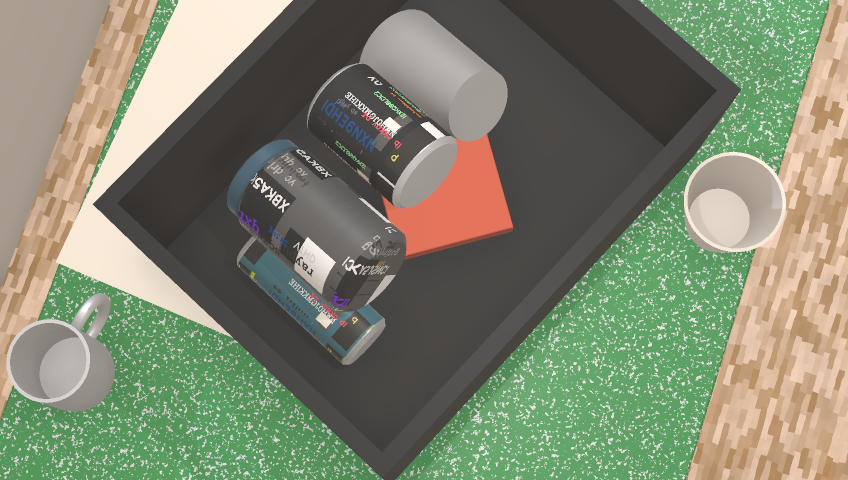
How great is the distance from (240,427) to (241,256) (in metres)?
0.151

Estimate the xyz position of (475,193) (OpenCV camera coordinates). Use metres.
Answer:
(0.045, -0.041, 1.415)

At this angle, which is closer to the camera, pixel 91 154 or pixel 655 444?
pixel 655 444

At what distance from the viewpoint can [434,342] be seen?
1.414 metres

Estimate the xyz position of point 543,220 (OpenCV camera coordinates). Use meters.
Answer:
(0.106, -0.017, 1.433)

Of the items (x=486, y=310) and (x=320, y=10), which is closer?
(x=320, y=10)

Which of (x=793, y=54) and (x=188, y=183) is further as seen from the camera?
(x=793, y=54)

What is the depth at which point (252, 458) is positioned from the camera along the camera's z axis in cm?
140.0

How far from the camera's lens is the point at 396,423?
1.401 m

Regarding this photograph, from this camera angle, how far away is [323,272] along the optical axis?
50.80 inches

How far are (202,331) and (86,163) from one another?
39.26 inches

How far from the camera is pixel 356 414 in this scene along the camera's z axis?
1.403 meters

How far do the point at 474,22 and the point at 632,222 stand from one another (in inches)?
9.12

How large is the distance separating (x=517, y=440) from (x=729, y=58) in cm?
39.6

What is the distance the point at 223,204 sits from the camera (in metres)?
1.436

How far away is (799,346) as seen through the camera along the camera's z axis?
7.550 feet

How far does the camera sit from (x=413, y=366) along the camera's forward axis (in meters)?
1.410
